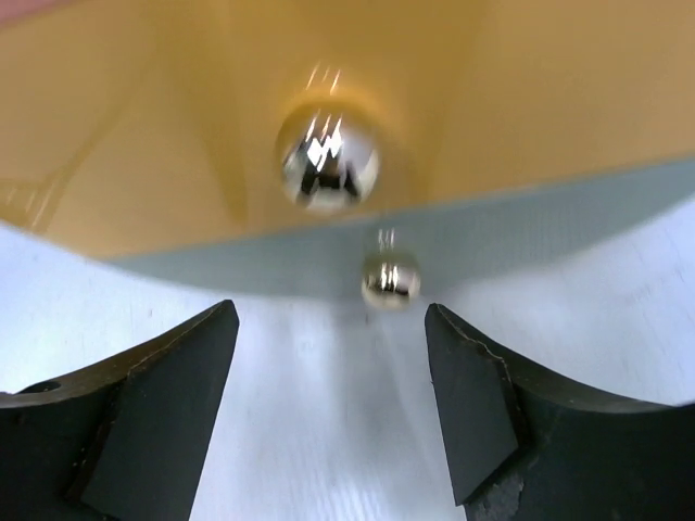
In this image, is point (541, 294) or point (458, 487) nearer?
point (458, 487)

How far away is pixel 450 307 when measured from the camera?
20.4cm

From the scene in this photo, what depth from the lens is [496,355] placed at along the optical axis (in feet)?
0.320

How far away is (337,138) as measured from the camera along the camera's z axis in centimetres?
9.1

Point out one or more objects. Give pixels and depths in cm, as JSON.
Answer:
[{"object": "larger knob", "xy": [326, 157], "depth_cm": 9.1}]

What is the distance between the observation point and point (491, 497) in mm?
86

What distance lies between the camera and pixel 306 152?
92 mm

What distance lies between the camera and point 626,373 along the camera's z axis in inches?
6.89

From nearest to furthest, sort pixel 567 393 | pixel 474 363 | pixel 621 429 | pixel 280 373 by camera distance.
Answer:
pixel 621 429 < pixel 567 393 < pixel 474 363 < pixel 280 373

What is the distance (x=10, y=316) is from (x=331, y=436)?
243mm

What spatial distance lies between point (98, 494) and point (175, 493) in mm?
34

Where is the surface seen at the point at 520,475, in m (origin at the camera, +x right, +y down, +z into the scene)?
(0.030, 0.036, 0.072)

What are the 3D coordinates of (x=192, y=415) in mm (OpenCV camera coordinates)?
(-41, 39, 111)

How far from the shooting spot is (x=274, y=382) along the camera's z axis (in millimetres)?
216

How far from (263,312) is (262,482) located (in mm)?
84

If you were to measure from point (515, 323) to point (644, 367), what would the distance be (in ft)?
0.173

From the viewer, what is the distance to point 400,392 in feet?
0.648

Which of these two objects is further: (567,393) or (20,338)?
(20,338)
